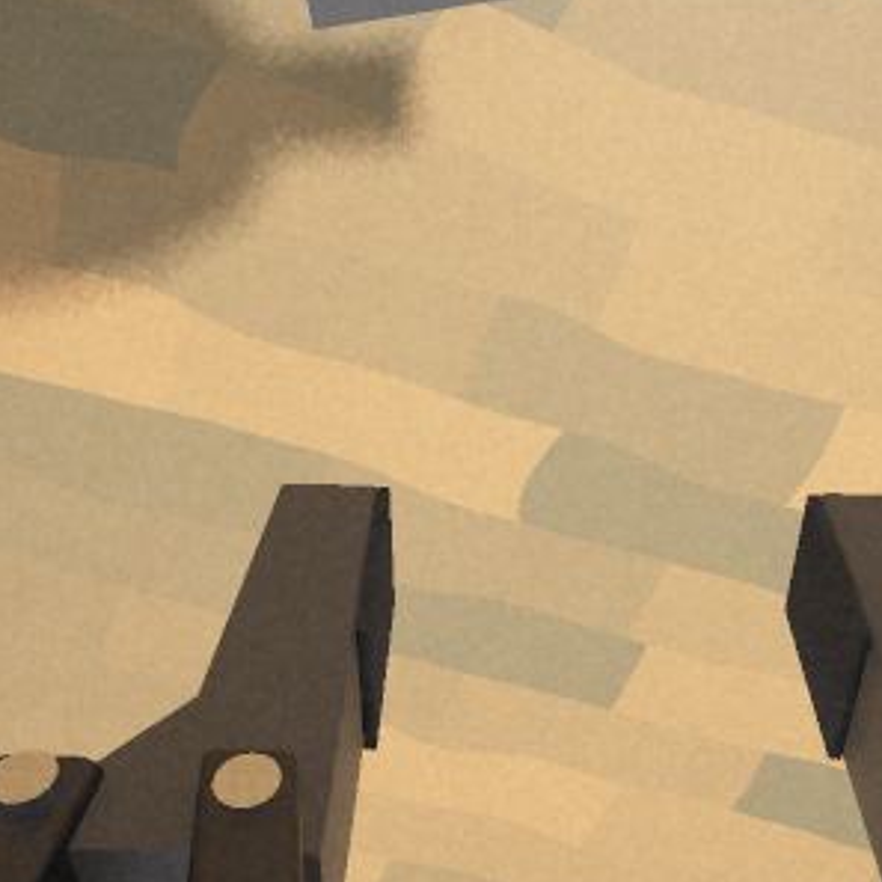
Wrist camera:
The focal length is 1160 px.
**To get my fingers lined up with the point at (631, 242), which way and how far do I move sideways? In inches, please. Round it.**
1 inch right

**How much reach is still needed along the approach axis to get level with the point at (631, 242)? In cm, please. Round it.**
approx. 20 centimetres

